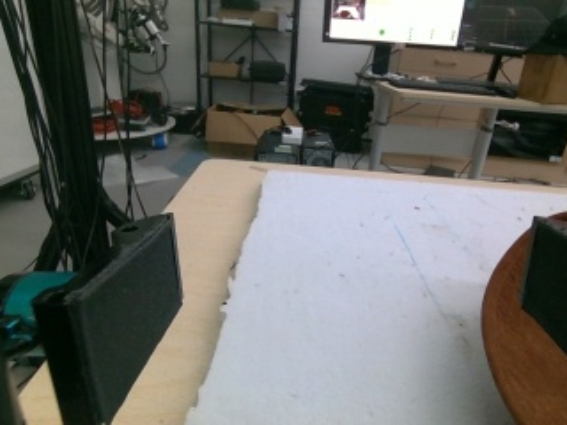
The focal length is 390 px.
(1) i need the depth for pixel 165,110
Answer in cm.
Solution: I'd estimate 314.8 cm.
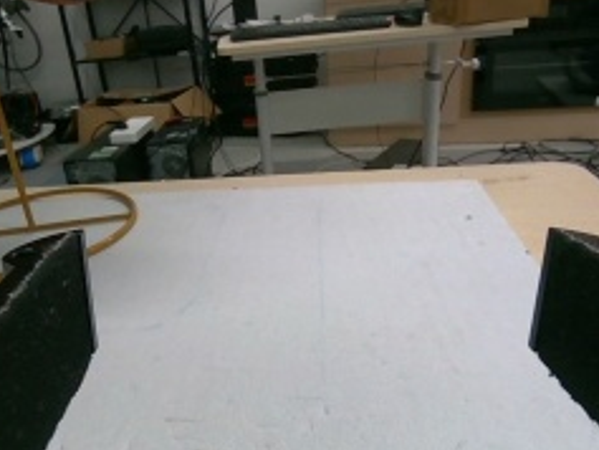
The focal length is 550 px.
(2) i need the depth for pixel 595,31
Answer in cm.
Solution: I'd estimate 252.2 cm.
